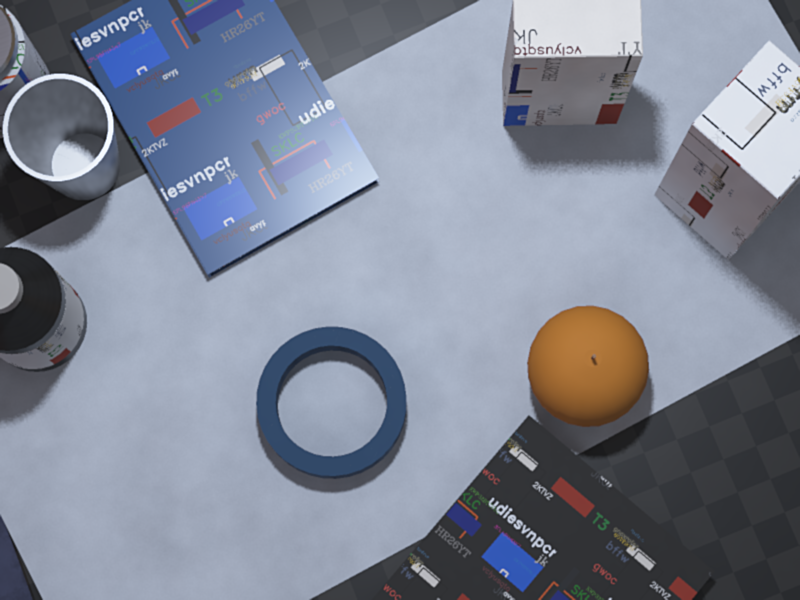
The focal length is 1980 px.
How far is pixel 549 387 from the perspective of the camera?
1313mm

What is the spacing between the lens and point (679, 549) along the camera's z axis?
1.342 m

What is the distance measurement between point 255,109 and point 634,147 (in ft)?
0.884

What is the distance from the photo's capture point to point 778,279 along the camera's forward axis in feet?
4.551

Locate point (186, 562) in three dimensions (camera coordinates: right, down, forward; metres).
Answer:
(-0.146, 0.180, 1.356)

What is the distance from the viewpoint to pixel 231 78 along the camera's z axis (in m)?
1.402

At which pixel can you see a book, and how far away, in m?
(225, 119), 1.397 m

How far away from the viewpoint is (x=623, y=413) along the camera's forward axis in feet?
4.352

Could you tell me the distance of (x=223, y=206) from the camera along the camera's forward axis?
1386 millimetres

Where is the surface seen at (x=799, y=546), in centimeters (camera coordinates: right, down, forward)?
(27.3, 16.9, 135.6)

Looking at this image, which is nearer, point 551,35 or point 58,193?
point 551,35

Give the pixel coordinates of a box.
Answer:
(739, 154)

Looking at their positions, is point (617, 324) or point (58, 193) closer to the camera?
point (617, 324)

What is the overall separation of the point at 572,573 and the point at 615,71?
1.110 feet

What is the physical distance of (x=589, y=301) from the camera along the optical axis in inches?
54.54

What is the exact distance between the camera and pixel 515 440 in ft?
4.445

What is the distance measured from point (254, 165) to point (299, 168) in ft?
0.104

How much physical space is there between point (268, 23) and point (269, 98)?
2.17 inches
